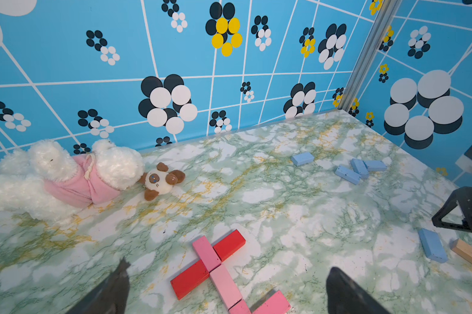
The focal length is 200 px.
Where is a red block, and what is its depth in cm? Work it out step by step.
Location: (233, 240)
Edge pixels: (217, 254), (242, 236)
Span in the image = √((242 - 217)² + (254 - 236)²) = 31 px
Real span ≈ 5.9 cm
Distance = focal length × real span / span in the image = 200 × 5.9 / 31 = 38.1 cm
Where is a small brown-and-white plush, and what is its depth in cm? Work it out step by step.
Location: (159, 180)
Edge pixels: (153, 169), (168, 192)
Span in the image = √((168 - 153)² + (192 - 169)²) = 27 px
Real span ≈ 6.8 cm
Distance = focal length × real span / span in the image = 200 × 6.8 / 27 = 50.4 cm
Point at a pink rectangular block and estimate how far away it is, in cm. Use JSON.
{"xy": [229, 292], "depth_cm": 34.6}
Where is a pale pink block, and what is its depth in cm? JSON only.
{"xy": [275, 306], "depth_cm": 33.3}
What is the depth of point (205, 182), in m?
0.528
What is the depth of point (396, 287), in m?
0.372
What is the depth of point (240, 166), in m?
0.575
